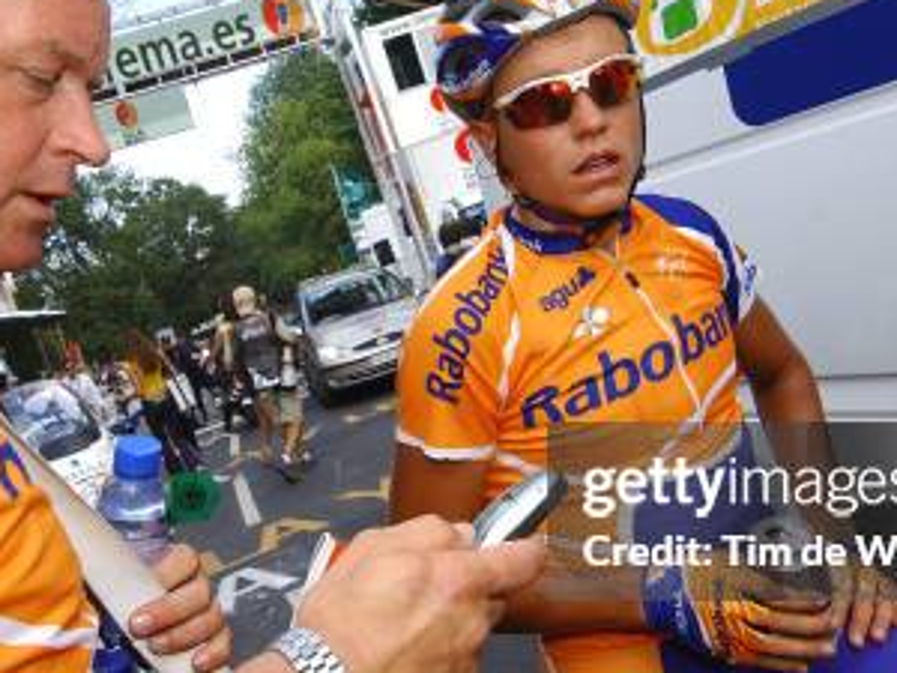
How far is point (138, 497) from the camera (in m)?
1.576
